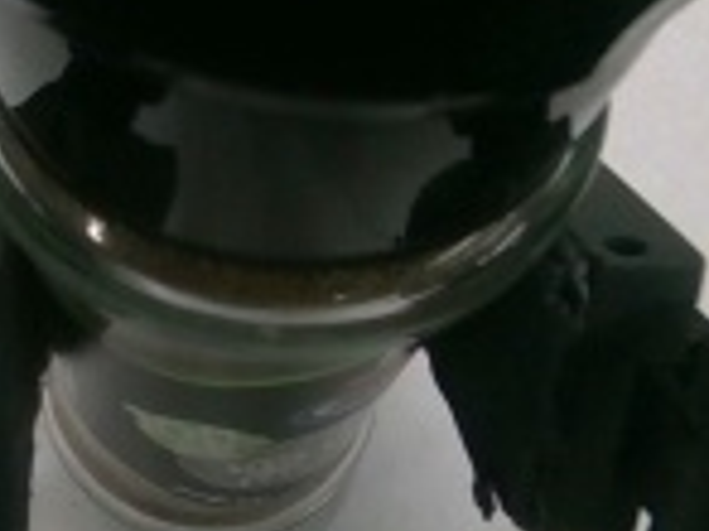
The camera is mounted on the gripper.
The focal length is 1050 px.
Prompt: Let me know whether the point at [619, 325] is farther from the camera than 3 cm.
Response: Yes.

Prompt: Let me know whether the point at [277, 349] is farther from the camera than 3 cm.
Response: Yes.

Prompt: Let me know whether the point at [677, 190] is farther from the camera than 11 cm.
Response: Yes.

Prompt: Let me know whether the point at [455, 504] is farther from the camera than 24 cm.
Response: No.

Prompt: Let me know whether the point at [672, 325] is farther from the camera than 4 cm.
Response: Yes.

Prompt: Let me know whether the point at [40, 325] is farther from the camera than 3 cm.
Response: Yes.

